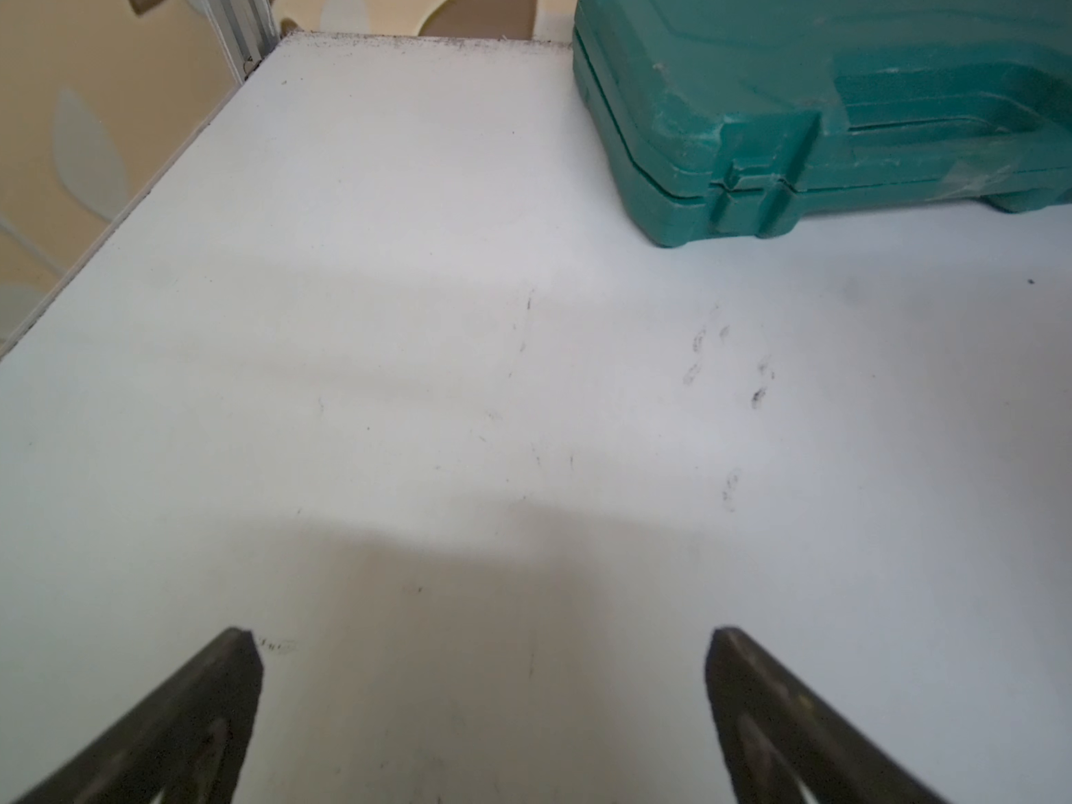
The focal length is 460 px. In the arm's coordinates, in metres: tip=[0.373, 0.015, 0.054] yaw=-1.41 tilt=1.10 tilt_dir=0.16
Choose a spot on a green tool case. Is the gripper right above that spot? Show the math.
Green tool case: pixel (779, 99)
Where the gripper would land: (486, 679)
Gap right in the picture ≈ 0.114 m
Gap up in the picture ≈ 0.174 m
Picture right, in the arm's axes = (cos(yaw), sin(yaw)) = (cos(-1.41), sin(-1.41)) = (0.160, -0.987)
Picture up, in the arm's axes = (-sin(yaw), cos(yaw)) = (0.987, 0.160)
Move = gap right × picture right + gap up × picture up = 0.114 × (0.160, -0.987) + 0.174 × (0.987, 0.160) = (0.190, -0.085) m
Target = tip + move = (0.373, 0.015) + (0.190, -0.085) = (0.563, -0.070) m
Length of the move = √(0.190² + (-0.085)²) = 0.208 m
Lined up (within 0.02 m)? 0.208 ≥ 0.02, so no
